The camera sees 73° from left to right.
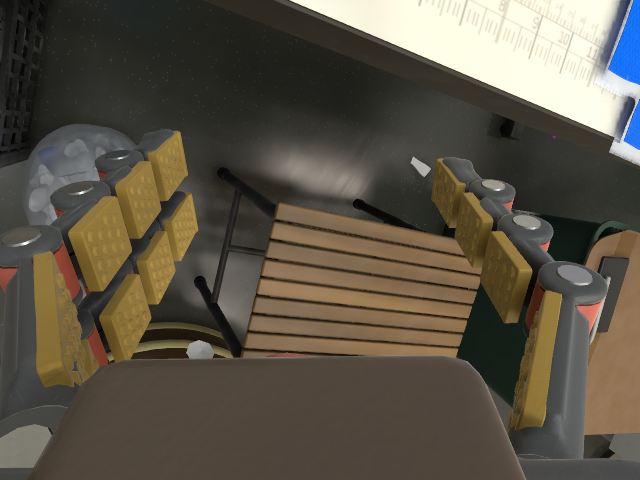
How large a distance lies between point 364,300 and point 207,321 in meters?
0.52

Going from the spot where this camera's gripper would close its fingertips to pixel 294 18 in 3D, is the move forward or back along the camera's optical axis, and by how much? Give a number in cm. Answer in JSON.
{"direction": "forward", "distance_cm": 3.3}

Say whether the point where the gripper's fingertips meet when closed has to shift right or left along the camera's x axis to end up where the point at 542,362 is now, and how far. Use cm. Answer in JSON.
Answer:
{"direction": "right", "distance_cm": 4.5}

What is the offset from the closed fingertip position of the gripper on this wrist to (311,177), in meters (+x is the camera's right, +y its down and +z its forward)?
(-0.017, -0.129, 0.852)

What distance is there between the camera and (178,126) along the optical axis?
0.89 m

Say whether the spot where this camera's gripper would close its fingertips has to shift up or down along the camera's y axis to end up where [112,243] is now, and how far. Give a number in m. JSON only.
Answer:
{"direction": "down", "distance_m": 0.019}

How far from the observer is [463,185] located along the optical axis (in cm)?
15.2

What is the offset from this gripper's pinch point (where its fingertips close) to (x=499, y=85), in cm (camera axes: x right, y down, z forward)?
(10.2, -6.7, 7.0)

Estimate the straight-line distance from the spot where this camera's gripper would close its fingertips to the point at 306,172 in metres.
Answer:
0.86

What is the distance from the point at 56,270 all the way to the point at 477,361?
1033mm

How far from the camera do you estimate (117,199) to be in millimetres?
118

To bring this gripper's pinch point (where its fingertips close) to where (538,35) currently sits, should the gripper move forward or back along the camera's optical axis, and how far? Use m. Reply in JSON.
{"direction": "forward", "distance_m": 0.071}

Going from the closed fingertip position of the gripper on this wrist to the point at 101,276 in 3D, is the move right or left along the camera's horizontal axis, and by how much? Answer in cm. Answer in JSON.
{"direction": "left", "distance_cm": 5.2}

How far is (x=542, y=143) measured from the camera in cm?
125.8

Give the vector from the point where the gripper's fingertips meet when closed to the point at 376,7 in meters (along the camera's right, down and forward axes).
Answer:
(0.030, -0.090, 0.033)

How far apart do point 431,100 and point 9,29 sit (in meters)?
0.86

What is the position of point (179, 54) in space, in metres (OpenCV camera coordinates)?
(-0.277, -0.366, 0.854)

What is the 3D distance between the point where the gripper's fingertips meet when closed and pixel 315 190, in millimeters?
869

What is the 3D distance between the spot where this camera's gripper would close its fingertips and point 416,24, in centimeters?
10.9

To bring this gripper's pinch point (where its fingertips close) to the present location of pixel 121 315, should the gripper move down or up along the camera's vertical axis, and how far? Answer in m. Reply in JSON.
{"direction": "down", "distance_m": 0.039}
